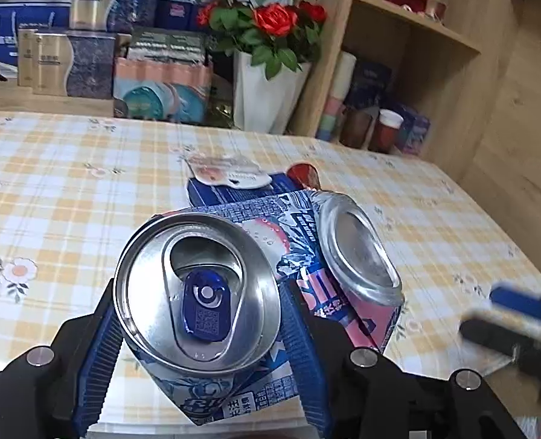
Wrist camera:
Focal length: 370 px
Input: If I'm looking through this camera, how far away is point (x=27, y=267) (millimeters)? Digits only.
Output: 327
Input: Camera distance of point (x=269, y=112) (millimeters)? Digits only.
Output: 792
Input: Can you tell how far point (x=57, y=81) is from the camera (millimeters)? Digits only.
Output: 751
